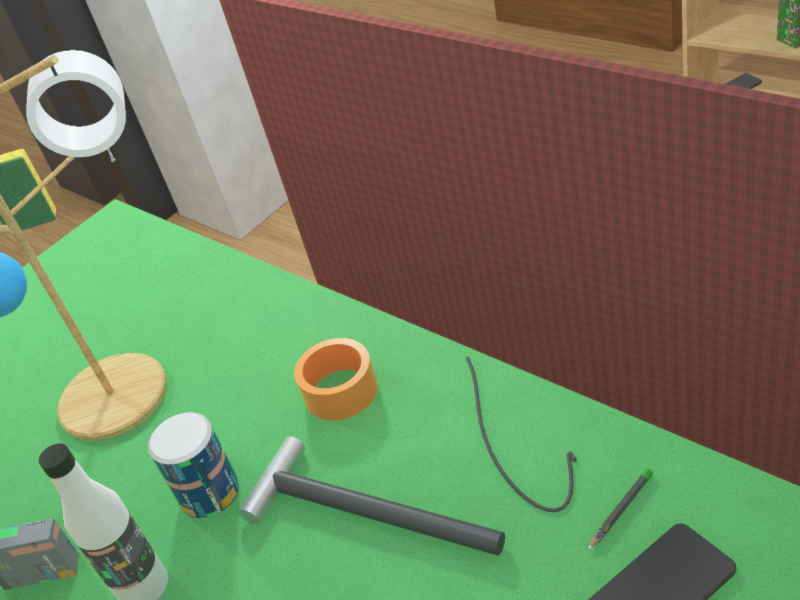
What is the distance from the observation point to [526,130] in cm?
148.2

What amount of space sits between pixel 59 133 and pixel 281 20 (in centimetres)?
76.7

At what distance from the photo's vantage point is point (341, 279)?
7.018 ft

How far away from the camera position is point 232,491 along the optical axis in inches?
45.77

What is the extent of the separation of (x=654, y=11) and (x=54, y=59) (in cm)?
248.0

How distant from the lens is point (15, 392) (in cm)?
139.8

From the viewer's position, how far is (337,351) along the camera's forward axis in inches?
50.21

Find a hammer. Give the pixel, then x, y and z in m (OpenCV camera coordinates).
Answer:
(359, 504), at (-0.045, 0.227, 1.103)

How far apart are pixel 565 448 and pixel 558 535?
0.381 ft

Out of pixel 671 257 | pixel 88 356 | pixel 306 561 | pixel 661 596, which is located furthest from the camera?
pixel 671 257

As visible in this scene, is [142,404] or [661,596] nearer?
[661,596]

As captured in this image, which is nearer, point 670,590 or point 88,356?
point 670,590

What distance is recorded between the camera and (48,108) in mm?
2915

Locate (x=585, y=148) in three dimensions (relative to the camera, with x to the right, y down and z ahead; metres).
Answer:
(0.266, -0.217, 1.428)

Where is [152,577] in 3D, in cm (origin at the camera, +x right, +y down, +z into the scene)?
(-26.8, 30.0, 107.7)

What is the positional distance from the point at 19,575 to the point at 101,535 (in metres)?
0.196

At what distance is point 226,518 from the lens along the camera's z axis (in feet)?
3.794

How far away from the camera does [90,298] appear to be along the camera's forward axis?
1525 mm
